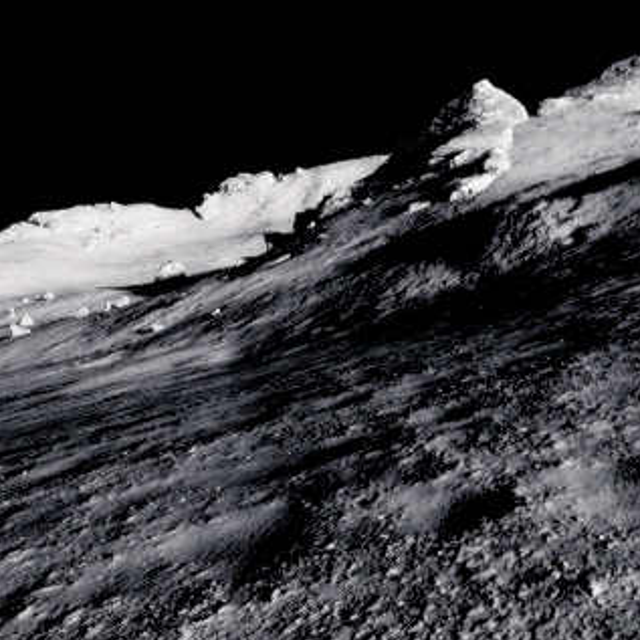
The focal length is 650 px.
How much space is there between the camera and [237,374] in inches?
639

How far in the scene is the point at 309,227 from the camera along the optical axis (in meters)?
66.9

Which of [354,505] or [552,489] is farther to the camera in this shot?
[354,505]

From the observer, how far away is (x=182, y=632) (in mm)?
2741

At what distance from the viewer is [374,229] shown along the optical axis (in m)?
52.6

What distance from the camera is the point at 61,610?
3171 mm

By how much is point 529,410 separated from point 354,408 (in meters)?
2.18

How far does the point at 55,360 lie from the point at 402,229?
85.1ft

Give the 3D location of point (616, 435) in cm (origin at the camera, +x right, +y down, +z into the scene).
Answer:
(197, 79, 433)

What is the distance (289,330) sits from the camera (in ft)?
88.3

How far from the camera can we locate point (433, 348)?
11.3m

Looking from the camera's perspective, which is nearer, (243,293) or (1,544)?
(1,544)

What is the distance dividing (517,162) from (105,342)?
126ft

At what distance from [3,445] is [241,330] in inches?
846

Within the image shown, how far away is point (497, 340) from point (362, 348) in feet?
16.1

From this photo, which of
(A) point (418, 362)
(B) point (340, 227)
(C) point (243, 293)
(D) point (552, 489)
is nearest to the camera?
(D) point (552, 489)

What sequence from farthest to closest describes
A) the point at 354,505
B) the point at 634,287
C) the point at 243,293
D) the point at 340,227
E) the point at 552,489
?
1. the point at 340,227
2. the point at 243,293
3. the point at 634,287
4. the point at 354,505
5. the point at 552,489

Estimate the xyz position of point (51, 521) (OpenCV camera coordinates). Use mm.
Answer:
(-2122, 1594, 4817)

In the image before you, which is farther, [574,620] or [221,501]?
[221,501]

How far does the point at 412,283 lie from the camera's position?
90.7ft

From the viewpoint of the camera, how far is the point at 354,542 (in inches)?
134

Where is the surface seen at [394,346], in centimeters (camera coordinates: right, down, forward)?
(152, 61, 1344)

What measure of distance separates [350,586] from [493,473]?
1.51 meters
